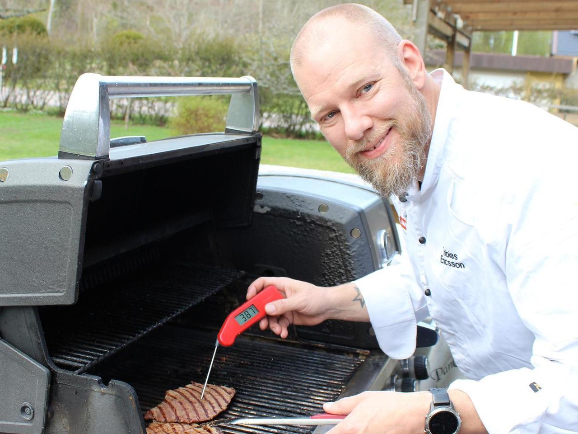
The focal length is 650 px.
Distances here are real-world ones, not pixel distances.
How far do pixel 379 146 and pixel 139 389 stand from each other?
119 cm

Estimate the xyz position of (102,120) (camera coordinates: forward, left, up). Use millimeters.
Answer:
(1426, 415, 214)

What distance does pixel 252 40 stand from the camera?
16.2 meters

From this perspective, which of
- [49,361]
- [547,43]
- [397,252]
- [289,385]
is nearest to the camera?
[49,361]

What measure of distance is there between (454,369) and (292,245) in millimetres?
1255

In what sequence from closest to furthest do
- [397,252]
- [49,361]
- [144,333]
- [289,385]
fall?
[49,361] < [144,333] < [289,385] < [397,252]

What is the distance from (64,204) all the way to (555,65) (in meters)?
31.9

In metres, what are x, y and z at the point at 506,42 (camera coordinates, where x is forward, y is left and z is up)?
(39.75, -12.99, 10.44)

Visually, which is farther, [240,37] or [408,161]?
[240,37]

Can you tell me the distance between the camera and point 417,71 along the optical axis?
1722 mm

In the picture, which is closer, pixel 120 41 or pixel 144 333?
pixel 144 333

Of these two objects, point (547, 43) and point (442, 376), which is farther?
point (547, 43)

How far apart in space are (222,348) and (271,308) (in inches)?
20.2

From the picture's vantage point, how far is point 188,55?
15232mm

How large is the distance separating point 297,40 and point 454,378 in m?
2.11

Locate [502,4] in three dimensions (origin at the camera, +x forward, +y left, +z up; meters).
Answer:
(7.66, -2.46, 2.44)

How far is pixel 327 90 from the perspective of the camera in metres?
1.65

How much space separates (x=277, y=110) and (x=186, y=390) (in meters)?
12.8

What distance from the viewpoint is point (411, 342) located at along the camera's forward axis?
2250mm

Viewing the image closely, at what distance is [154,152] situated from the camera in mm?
1621

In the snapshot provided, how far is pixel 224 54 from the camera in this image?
604 inches

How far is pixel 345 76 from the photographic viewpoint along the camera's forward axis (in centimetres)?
162

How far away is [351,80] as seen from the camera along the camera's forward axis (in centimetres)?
161
